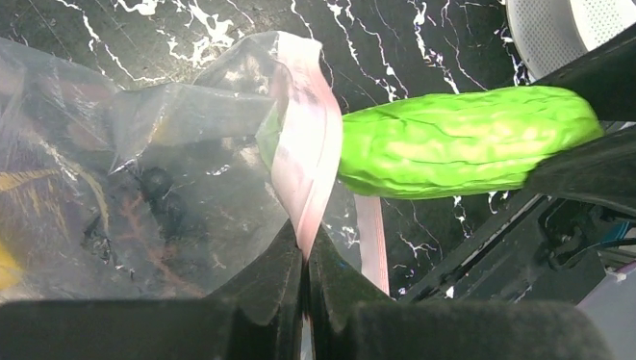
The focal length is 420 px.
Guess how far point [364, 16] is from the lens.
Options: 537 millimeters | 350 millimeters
350 millimeters
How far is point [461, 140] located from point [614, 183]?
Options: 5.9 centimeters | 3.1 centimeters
5.9 centimeters
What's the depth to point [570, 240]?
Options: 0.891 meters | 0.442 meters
0.442 meters
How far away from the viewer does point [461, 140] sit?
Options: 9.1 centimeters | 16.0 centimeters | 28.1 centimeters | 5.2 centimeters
16.0 centimeters
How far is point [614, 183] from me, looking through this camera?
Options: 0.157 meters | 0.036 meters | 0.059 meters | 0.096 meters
0.157 meters
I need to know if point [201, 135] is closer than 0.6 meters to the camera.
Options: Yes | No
Yes
